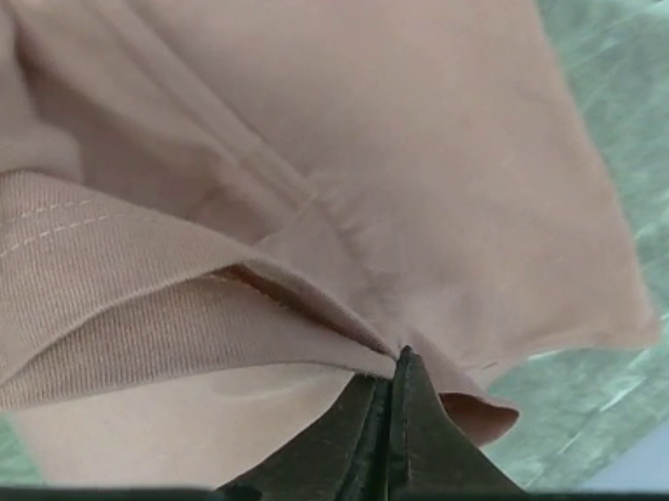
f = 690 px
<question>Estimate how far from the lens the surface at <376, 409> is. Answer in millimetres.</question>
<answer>Depth: 107 mm.</answer>
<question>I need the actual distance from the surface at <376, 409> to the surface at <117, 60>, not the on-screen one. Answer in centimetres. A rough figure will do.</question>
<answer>That's roughly 13 cm.</answer>
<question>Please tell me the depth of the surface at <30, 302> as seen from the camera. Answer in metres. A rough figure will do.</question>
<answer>0.14 m.</answer>
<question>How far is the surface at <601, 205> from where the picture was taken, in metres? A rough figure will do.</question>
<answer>The depth is 0.27 m.</answer>
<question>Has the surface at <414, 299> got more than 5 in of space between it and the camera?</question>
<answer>Yep.</answer>
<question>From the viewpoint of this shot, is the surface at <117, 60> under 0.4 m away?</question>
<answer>Yep.</answer>
